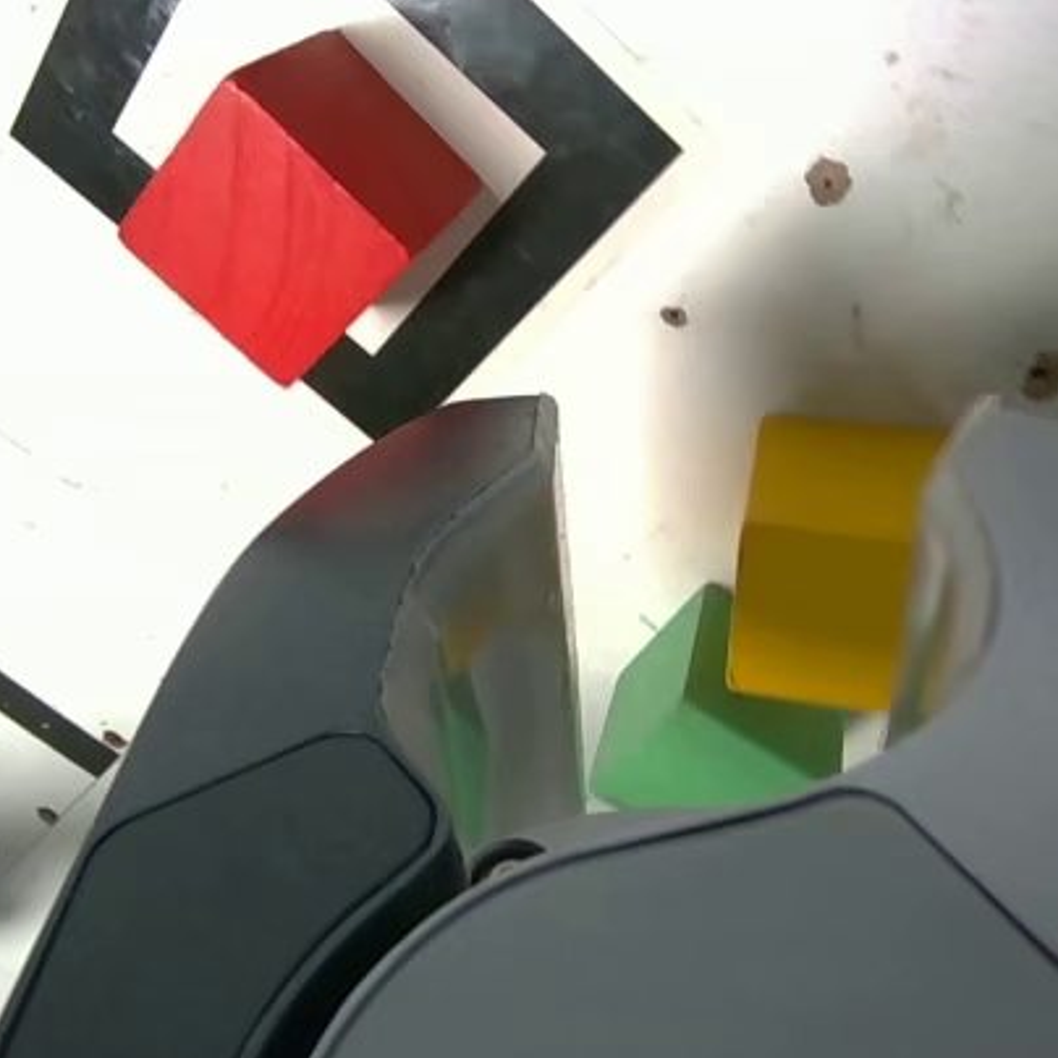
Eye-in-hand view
1. In a top-to-bottom list of what's in the photo, would the red cube located at [307, 184] be placed after the yellow cube located at [836, 485]?
No.
2. If the picture were mirrored vertically, on which side of the red cube located at [307, 184] would the yellow cube located at [836, 485] show up, right or left?
Right.
3. To remove the yellow cube located at [836, 485] from the shot by discarding one half, left or right, which half goes?
Right.
4. From the camera's view, which side of the red cube located at [307, 184] should I push, left or right, to slide it toward the green cube located at [687, 742]?
Left.
